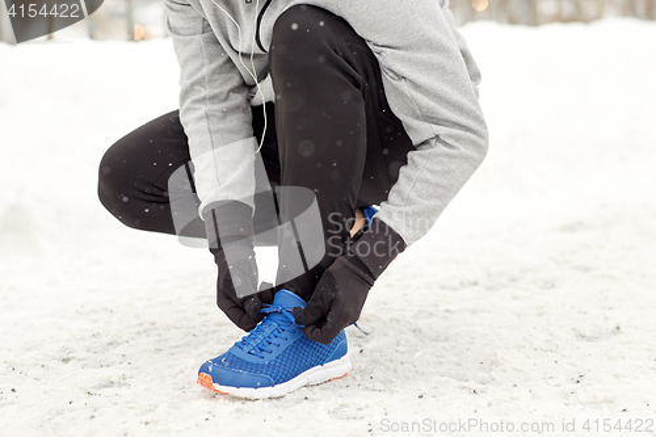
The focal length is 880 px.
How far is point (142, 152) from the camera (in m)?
1.883
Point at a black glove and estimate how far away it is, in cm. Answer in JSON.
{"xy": [236, 264], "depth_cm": 159.2}
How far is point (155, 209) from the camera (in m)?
1.902
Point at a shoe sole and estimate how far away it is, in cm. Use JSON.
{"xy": [285, 386], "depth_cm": 152.6}
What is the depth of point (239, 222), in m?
1.652
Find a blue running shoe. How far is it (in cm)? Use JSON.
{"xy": [276, 357], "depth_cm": 153.3}
